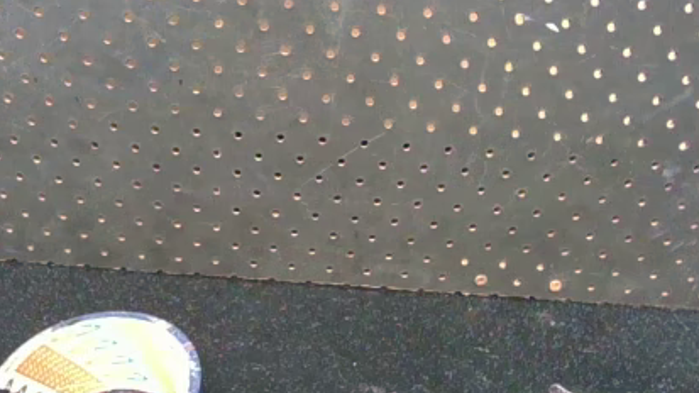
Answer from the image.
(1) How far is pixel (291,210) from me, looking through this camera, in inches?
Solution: Roughly 14.2 in
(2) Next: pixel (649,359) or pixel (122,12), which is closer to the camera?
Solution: Pixel (122,12)
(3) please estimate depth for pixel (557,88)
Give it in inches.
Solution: Roughly 13.5 in
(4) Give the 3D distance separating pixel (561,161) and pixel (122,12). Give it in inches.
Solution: Roughly 10.9 in
